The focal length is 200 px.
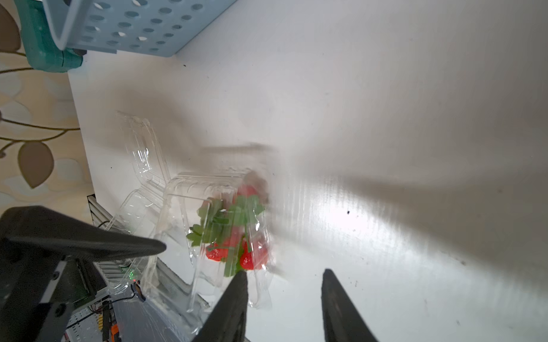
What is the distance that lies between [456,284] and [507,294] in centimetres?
1.8

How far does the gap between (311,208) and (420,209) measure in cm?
6.4

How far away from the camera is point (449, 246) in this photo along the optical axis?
0.335 feet

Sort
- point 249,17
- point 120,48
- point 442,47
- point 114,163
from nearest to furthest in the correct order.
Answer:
point 442,47 → point 249,17 → point 120,48 → point 114,163

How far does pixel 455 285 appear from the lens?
4.10 inches

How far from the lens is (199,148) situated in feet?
0.661

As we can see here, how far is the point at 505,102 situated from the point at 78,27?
0.769ft

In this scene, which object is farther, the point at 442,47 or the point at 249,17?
the point at 249,17

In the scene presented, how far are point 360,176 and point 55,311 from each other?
25.5 centimetres

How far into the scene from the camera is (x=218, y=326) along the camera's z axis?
6.4 cm

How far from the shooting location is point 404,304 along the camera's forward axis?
121mm

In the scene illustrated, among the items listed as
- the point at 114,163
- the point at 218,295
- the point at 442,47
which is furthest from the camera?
the point at 114,163

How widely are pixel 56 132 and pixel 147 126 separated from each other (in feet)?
1.756

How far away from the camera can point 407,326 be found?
0.402 ft

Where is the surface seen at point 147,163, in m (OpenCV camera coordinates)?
(-0.175, -0.010, 0.279)

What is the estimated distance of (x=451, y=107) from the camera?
9.0 cm

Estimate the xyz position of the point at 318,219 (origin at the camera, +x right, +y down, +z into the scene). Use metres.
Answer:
(0.032, 0.033, 0.143)

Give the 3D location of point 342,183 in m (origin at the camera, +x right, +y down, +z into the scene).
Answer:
(0.044, 0.007, 0.127)

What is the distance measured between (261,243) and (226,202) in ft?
0.159

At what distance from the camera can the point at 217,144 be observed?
185 mm

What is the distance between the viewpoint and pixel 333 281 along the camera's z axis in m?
0.085

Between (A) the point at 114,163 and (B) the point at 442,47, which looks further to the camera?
(A) the point at 114,163

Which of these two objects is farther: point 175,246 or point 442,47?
point 175,246
